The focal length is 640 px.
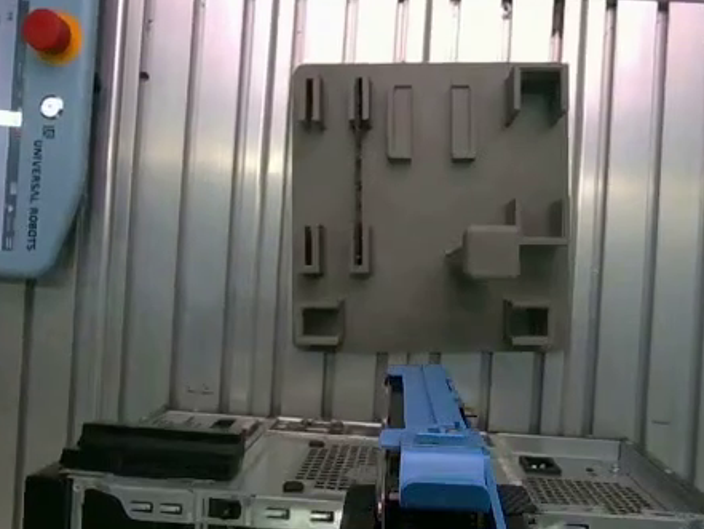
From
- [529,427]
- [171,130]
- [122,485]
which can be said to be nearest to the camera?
[122,485]

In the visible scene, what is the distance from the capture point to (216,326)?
0.496 meters

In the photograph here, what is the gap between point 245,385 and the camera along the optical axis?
1.616 feet

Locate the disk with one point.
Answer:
[435,456]

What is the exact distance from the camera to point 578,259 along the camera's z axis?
0.472 meters

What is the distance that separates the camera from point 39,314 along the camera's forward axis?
20.12 inches

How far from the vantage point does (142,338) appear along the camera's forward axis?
0.503 m

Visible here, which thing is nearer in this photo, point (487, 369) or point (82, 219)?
point (487, 369)

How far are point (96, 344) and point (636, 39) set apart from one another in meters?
0.480

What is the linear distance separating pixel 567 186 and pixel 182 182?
29.6 cm

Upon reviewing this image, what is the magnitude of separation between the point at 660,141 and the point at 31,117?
1.535ft

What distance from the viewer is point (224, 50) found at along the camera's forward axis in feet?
1.643

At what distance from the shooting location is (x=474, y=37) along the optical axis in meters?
0.482

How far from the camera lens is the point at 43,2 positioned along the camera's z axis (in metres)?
0.469

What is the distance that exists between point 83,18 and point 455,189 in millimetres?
296

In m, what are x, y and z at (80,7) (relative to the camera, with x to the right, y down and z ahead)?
(-0.195, -0.185, 0.467)

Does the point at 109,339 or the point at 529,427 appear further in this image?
the point at 109,339

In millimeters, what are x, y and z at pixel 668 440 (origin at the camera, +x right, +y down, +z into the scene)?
(238, 132, 459)
